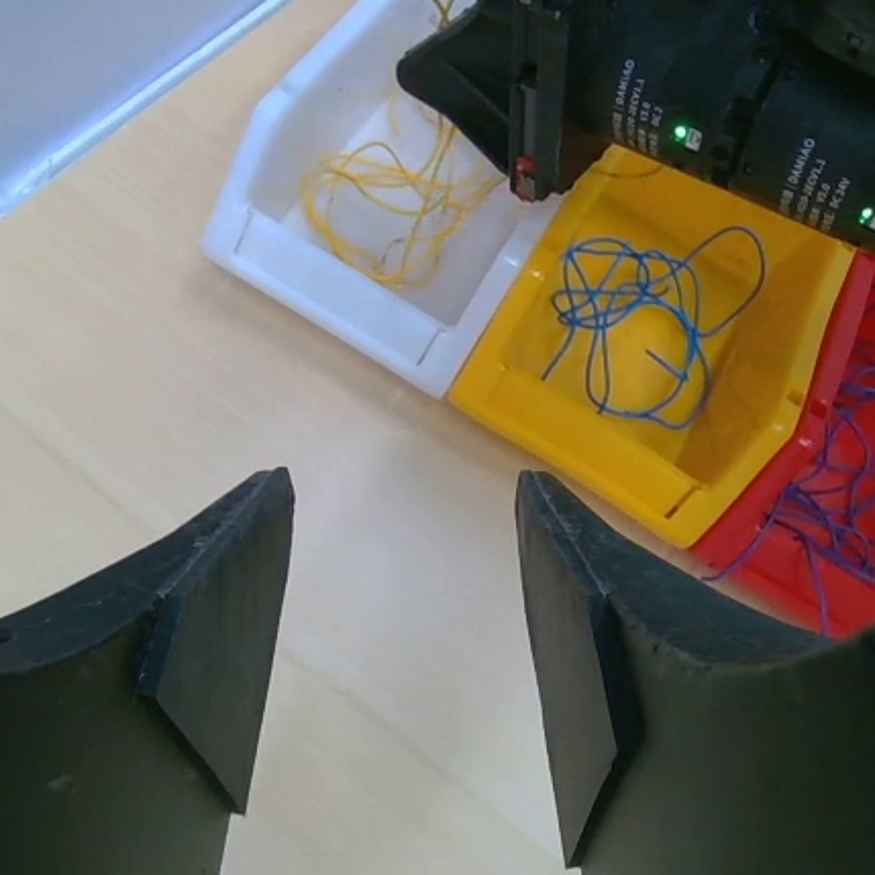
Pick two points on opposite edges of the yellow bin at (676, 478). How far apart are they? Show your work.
Actual size ≈ 12.1 cm
Opposite edges: (530, 256), (799, 418)
Size in pixels = sqrt((799 - 530)^2 + (418 - 256)^2) = 314 px
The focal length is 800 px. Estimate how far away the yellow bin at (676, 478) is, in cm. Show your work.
Distance = focal length * actual size / size in pixels = 800 * 12.1 / 314 = 30.8 cm
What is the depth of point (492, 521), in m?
0.35
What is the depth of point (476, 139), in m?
0.32
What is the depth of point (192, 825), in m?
0.09
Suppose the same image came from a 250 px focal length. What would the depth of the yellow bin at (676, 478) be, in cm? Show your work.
Distance = focal length * actual size / size in pixels = 250 * 12.1 / 314 = 9.6 cm
